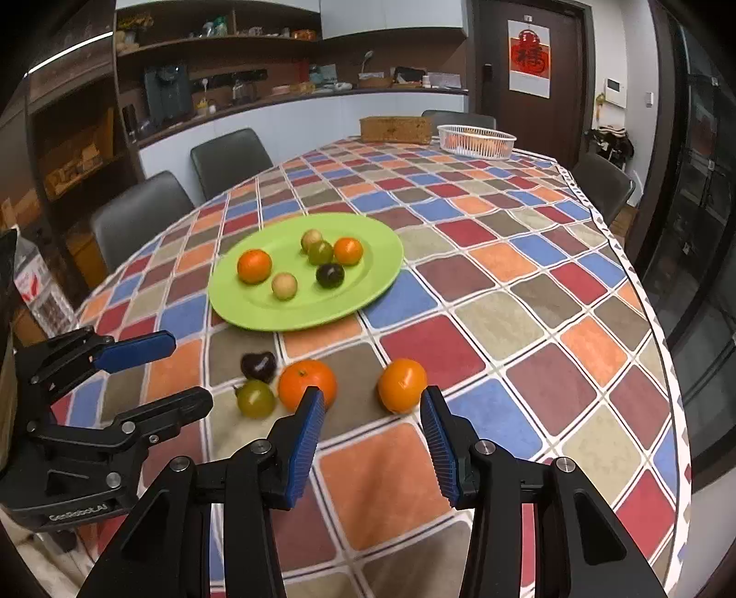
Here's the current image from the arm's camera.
Point (x=548, y=135) appears at a camera distance of 161.0 cm.
From the viewpoint of this photo, point (x=517, y=125) is 168.2 cm away.
By my estimate, point (x=298, y=427) is 9.1 cm from the camera.
